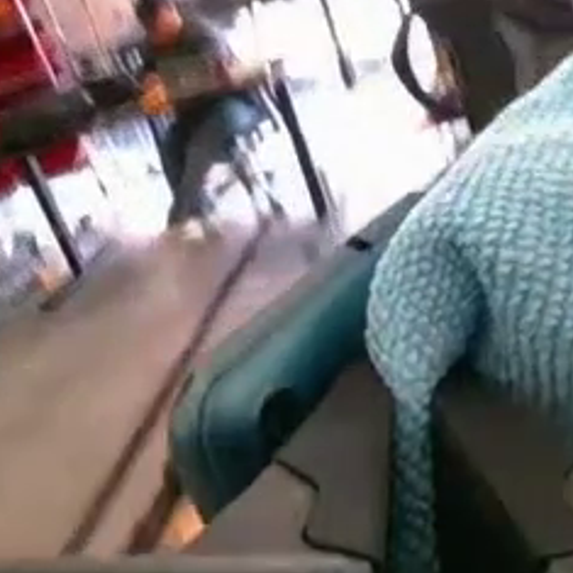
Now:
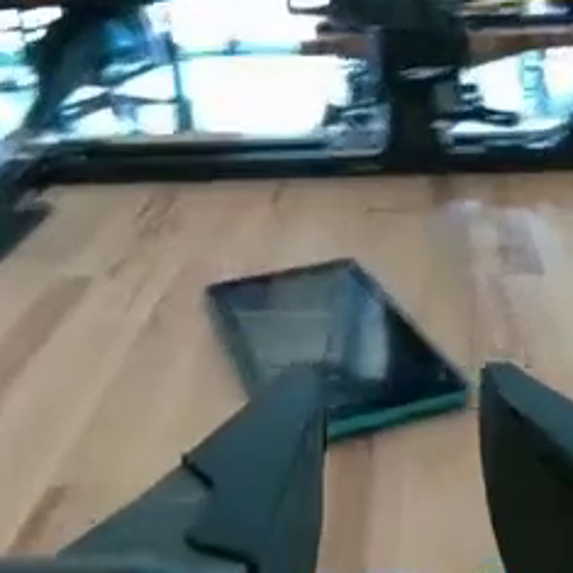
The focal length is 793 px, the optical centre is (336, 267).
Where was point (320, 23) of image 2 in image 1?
hidden
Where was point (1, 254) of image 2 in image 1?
out of view
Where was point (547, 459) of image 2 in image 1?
on the gripper
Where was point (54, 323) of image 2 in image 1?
out of view
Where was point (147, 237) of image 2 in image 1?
out of view
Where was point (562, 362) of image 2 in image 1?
out of view
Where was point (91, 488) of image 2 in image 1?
out of view
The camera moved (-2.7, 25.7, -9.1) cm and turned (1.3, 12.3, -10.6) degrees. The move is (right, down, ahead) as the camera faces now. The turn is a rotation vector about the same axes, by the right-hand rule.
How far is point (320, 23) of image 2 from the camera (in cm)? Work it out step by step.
Match in image 1: hidden, so can't triangulate
Estimated depth ≈ 62.6 cm
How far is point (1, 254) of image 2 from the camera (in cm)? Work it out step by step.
Match in image 1: out of view, so can't triangulate
Estimated depth ≈ 64.7 cm
